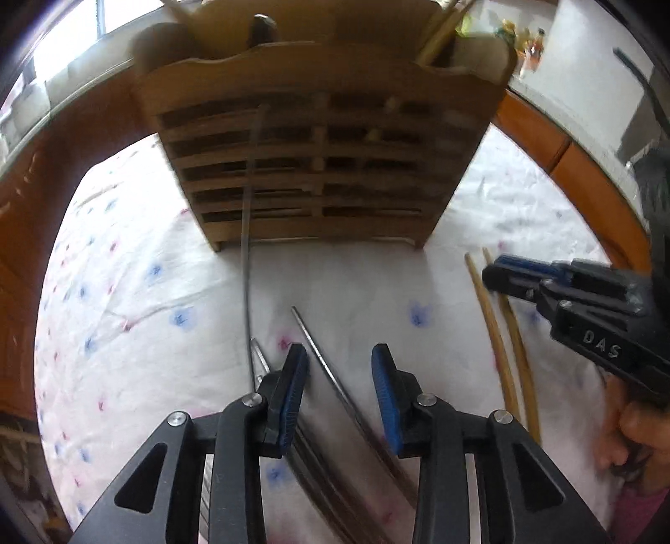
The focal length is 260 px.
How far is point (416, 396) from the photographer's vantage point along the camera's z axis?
83 millimetres

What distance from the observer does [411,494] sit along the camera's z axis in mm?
85

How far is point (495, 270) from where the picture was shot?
0.135m

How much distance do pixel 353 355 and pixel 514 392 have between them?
0.314 feet

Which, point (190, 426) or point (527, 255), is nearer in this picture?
point (190, 426)

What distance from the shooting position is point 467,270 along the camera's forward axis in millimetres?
147

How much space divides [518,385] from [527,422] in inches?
0.95

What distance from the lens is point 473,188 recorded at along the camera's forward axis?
18.9 centimetres

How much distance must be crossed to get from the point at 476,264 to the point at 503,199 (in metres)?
0.096

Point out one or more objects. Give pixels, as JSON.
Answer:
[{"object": "wooden utensil holder", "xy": [318, 168]}, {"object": "thin dark rod", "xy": [246, 262]}]

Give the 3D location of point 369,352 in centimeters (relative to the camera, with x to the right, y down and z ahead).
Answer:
(1.7, 3.2, 12.1)

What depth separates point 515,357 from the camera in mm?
121

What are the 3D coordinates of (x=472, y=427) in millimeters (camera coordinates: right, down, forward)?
(46, 48, 69)

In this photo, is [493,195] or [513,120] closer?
[493,195]

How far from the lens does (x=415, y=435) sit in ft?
0.225

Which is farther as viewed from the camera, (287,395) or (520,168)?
(520,168)

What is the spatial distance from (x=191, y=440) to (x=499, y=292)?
0.560ft

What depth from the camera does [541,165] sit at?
0.332 m
